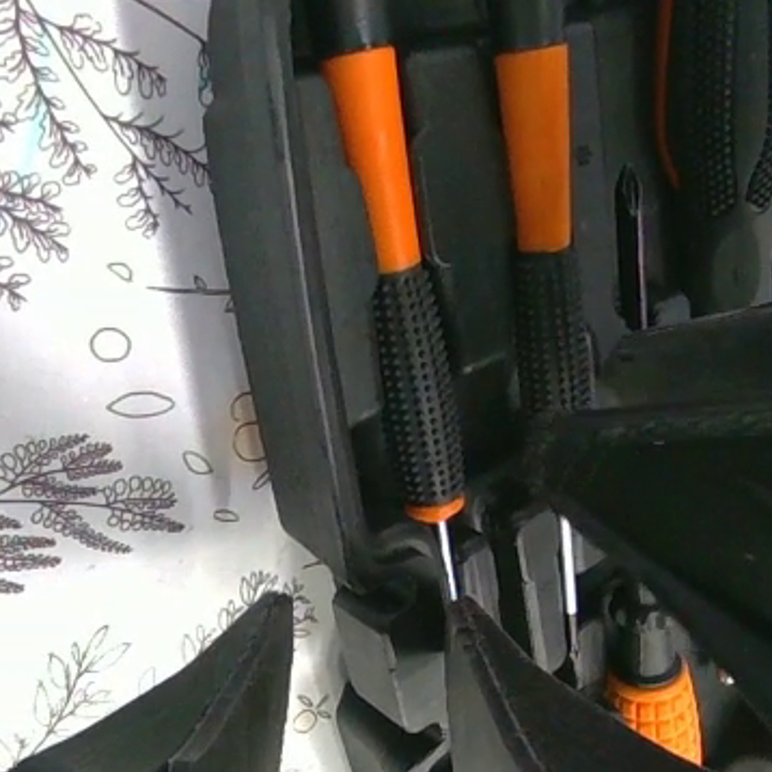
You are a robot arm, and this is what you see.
> Swiping on a touchscreen showing this image from the black-ribbed screwdriver seen at (348,22) straight over to the fat orange handle seen at (660,712), would the swipe go left or right?
right
> If I poke the fat orange handle seen at (660,712) on its right side, will it slide toward the centre of the photo?
yes
> If this photo were rotated 180 degrees, which would then sit nearer the bottom edge, the black-ribbed screwdriver seen at (348,22) or the fat orange handle seen at (660,712)?
the black-ribbed screwdriver
> A time-of-flight sensor at the camera times light round trips. Which gives the shorter round trip: the black-ribbed screwdriver seen at (348,22) or the fat orange handle seen at (660,712)?
the black-ribbed screwdriver
